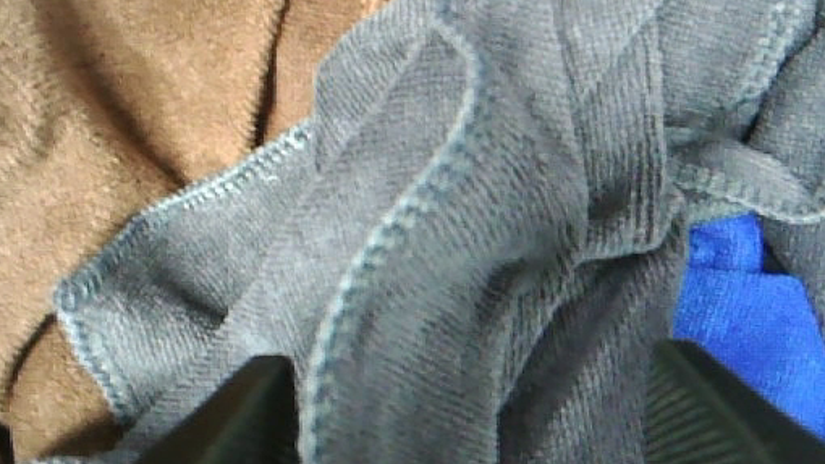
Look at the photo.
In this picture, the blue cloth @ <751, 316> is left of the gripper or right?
Right

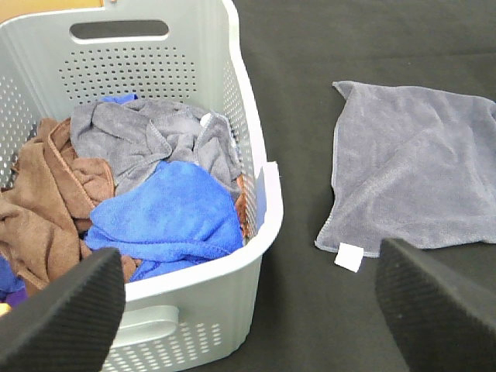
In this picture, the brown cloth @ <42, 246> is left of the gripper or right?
Left

